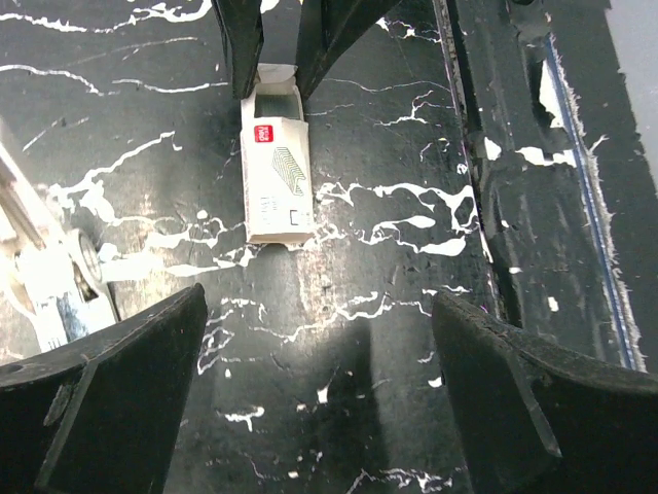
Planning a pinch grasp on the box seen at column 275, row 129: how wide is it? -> About 1.2 inches.
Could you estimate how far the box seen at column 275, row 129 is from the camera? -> About 7.1 inches.
